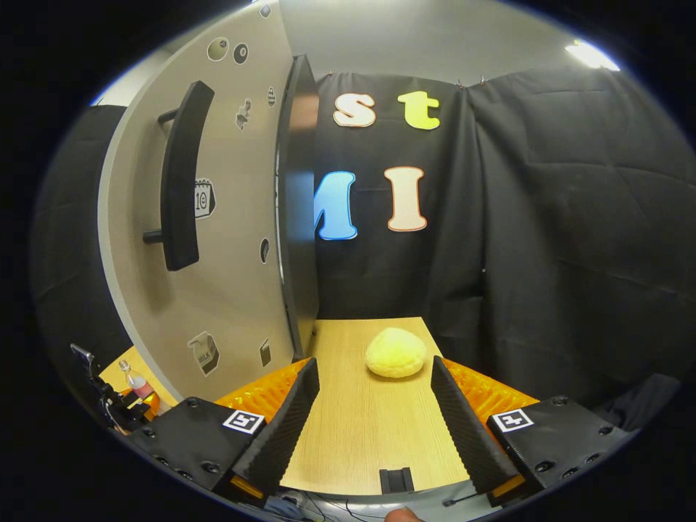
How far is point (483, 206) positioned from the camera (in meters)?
0.785

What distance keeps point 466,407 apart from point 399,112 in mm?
1129

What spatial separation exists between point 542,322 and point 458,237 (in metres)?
0.512

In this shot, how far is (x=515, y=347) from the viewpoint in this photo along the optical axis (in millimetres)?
638

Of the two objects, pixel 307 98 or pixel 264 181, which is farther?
pixel 307 98

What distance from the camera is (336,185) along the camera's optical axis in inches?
33.60

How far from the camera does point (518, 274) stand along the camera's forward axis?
650 mm

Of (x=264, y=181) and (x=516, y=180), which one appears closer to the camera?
(x=264, y=181)

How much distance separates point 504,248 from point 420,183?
0.441m

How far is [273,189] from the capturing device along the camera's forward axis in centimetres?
37.8

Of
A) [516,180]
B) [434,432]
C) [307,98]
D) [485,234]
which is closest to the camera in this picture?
[434,432]

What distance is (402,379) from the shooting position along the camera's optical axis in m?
0.521

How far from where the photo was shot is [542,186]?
518 mm

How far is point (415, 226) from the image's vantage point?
0.888 metres

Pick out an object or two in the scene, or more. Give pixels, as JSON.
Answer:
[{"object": "bright ceiling lamp", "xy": [590, 54]}, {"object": "pale grey plaster wall", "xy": [409, 36]}]

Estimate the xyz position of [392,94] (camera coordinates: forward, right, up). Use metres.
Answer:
(0.803, 0.176, 0.887)

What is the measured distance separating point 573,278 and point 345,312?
87.3 cm

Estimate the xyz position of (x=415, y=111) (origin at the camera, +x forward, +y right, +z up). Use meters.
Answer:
(0.814, 0.278, 0.779)
